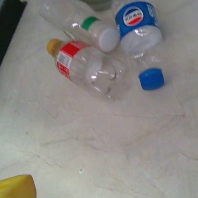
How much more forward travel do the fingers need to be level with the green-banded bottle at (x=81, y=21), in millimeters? 279mm more.
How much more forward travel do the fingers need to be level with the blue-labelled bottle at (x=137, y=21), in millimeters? 218mm more.
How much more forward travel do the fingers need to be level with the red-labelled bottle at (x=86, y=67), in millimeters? 203mm more.
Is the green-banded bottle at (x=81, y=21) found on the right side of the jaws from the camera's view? No.
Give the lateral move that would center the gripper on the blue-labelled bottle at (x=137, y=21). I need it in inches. Estimate: 0.6in right.
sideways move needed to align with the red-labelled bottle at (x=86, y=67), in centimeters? Should be 5.2cm left.
